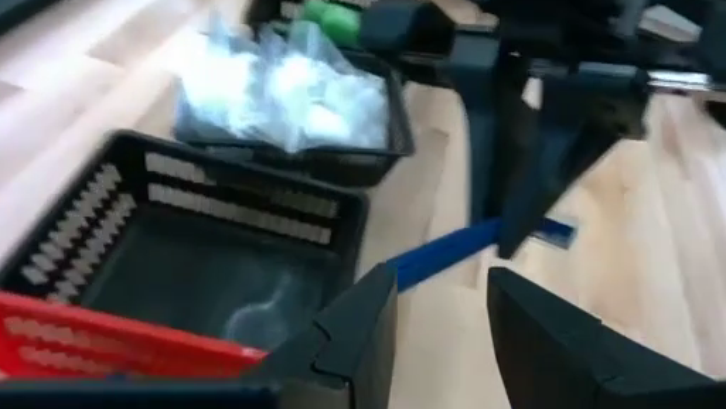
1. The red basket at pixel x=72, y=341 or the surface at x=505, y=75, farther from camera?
The red basket at pixel x=72, y=341
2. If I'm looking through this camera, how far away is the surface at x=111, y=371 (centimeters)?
23.1 cm
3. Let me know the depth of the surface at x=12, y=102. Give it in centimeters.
34.6 cm
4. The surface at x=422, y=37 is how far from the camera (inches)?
8.3 in
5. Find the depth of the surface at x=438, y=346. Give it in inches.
11.3 in
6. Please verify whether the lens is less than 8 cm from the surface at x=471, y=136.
No
